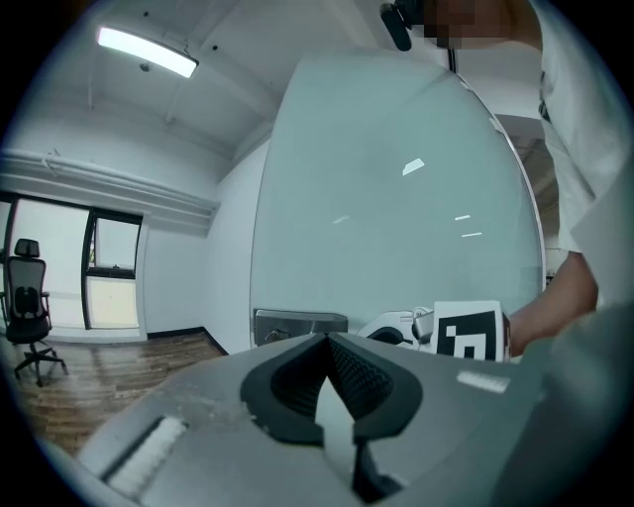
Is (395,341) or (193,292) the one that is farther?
(193,292)

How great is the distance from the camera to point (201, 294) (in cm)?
186.4

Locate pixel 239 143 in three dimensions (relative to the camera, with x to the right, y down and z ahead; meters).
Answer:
(-1.332, -1.880, 1.984)

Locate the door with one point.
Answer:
[395, 198]

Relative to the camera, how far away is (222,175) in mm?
2023

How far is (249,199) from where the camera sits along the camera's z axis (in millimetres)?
1347

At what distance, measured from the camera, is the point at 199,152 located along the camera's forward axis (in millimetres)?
1691

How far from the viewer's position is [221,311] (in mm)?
1471

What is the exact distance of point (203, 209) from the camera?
1.894 m

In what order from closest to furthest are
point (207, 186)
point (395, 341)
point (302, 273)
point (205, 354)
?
point (395, 341)
point (302, 273)
point (205, 354)
point (207, 186)

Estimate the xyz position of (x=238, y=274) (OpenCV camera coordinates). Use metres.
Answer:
(-0.756, 0.186, 1.298)

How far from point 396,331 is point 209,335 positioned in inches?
97.16

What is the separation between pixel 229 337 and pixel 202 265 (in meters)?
1.198

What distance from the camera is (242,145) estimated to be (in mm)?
1987

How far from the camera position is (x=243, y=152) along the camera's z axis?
1.921 meters

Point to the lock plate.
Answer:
(297, 324)

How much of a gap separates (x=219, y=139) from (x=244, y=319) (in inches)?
107.44

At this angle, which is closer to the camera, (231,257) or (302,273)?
(302,273)

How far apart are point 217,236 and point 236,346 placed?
1325 millimetres
